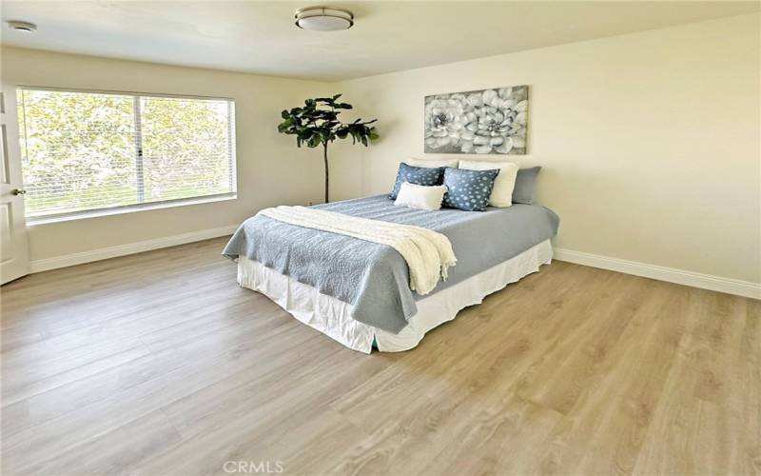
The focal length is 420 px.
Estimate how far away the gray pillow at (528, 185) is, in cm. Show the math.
Edge pixels: (529, 167), (523, 203)
Actual span ~ 37.2 cm
Apparent span = sqrt((529 - 523)**2 + (203 - 167)**2) = 36 px
Distance = focal length * actual span / apparent span = 420 * 37.2 / 36 = 434.0 cm
